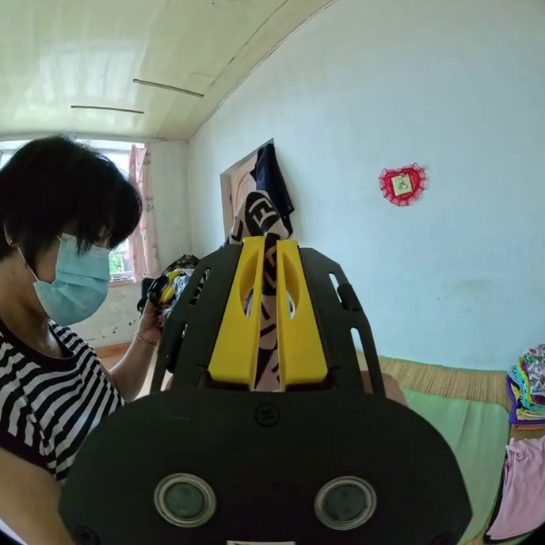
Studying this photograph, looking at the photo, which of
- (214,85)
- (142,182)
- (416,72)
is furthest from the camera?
(142,182)

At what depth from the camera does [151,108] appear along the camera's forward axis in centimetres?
258.9

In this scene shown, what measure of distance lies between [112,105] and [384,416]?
413.7 cm

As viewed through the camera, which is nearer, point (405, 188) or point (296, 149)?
point (405, 188)

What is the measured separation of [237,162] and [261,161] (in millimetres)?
735

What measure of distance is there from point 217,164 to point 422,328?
321.3 centimetres

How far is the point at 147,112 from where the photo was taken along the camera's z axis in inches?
104.88

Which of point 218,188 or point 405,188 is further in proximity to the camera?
point 218,188

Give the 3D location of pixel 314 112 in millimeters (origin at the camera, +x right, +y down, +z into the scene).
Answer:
(380, -1382, 1610)

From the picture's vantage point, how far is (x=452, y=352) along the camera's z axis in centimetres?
114.5

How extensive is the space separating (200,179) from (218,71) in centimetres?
181.7

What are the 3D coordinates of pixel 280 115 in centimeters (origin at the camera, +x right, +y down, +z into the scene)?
(9.0, -158.3, 191.2)

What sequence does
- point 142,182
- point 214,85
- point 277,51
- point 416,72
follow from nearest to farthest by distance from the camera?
point 416,72 < point 277,51 < point 214,85 < point 142,182

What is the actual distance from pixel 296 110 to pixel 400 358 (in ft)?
7.518

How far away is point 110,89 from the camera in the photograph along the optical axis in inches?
73.36

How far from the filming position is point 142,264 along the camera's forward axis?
11.625 ft

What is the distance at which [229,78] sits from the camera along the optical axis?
2.195 meters

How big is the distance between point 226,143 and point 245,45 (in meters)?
1.352

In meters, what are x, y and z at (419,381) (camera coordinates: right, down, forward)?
(0.897, 0.693, 1.130)

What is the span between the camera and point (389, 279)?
1.446m

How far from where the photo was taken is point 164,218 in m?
3.782

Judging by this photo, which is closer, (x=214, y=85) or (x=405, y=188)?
(x=405, y=188)

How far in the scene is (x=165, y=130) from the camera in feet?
10.881
